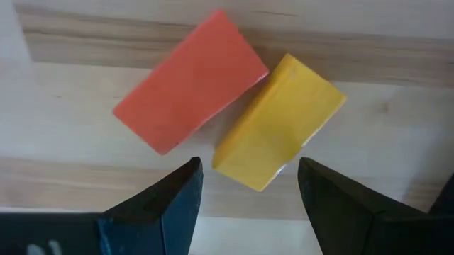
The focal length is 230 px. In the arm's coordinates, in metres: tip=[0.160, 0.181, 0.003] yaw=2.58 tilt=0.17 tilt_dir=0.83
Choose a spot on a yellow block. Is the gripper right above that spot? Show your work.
Yellow block: at (299, 101)
Where the gripper would land: (252, 168)
Offset right in the picture: about 0.018 m
Offset up in the picture: about 0.034 m
Picture right, in the arm's axes = (cos(yaw), sin(yaw)) = (cos(2.58), sin(2.58)) = (-0.846, 0.533)
Picture up, in the arm's axes = (-sin(yaw), cos(yaw)) = (-0.533, -0.846)
Move = offset right * picture right + offset up * picture up = 0.018 * (-0.846, 0.533) + 0.034 * (-0.533, -0.846) = (-0.033, -0.019) m
Target = tip + move = (0.160, 0.181) + (-0.033, -0.019) = (0.127, 0.162) m
Distance to move = sqrt((-0.033)^2 + (-0.019)^2) = 0.038 m
Lined up (within 0.02 m)? 0.038 >= 0.02, so no
